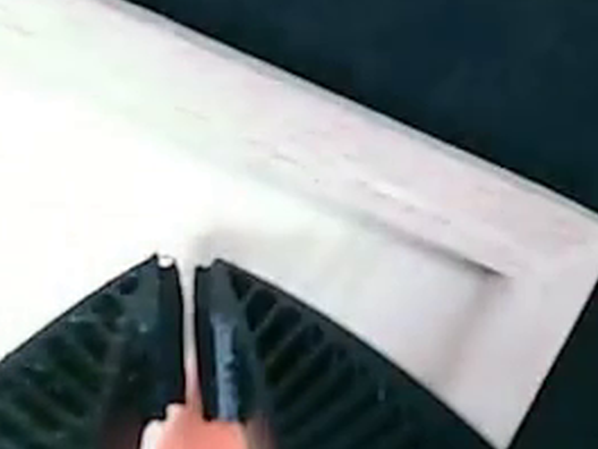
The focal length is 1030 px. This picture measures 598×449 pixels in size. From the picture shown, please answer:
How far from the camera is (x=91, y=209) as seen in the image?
0.423 feet

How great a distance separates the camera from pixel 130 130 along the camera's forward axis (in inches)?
4.97

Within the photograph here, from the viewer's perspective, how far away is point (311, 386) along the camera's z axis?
10.8 cm

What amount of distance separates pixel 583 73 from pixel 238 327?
53 millimetres

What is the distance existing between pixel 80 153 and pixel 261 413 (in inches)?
1.65

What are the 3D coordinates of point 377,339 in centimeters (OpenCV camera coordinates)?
(1.0, 1.5, 13.7)

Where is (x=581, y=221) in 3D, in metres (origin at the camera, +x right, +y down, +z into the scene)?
(0.036, -0.001, 0.131)

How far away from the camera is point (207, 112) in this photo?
0.410 feet

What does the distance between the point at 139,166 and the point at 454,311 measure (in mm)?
45

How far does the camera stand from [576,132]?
0.425 feet

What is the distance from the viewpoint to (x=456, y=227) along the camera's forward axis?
131 millimetres

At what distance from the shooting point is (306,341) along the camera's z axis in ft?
0.380

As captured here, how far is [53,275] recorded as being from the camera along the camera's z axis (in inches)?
5.16

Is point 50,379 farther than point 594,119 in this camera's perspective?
No

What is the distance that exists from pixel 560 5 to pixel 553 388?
0.050 m

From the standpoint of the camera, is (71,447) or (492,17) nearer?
(71,447)

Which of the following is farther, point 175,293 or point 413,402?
point 175,293

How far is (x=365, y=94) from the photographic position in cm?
12.6

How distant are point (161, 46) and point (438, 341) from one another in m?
0.053

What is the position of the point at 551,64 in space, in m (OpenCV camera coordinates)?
(0.031, -0.020, 0.127)

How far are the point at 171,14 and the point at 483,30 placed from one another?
0.038 metres
